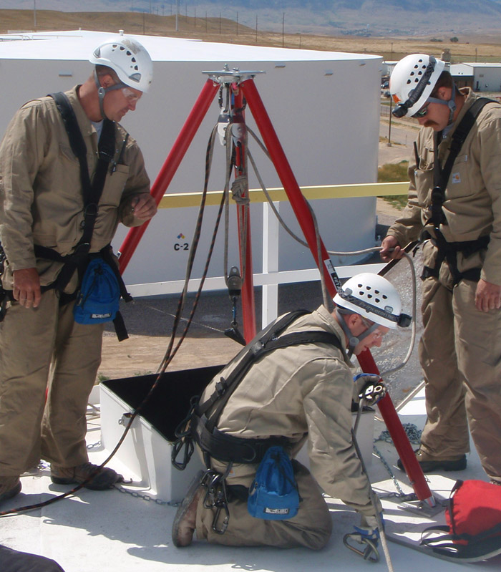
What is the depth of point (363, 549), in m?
2.699
